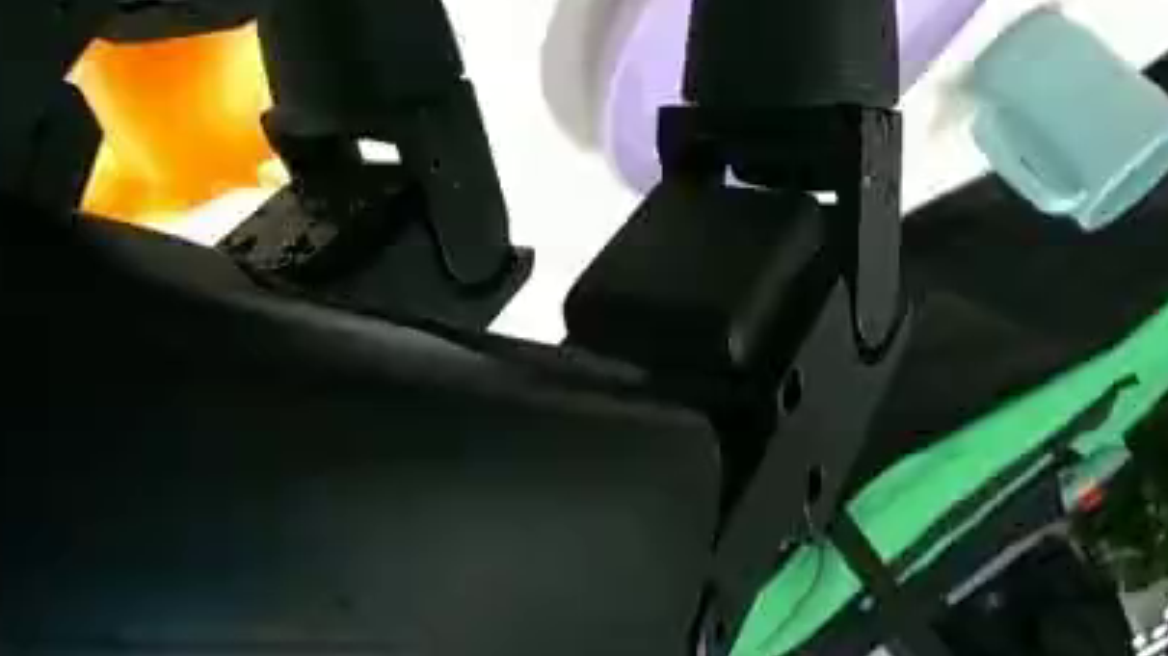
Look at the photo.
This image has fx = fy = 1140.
Determine the physical width of the mug. Measure in inches. Answer in JSON.
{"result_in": 3.5}
How far does the mug lie from the point of view of this shot, in inches? Answer in JSON.
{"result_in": 22.5}
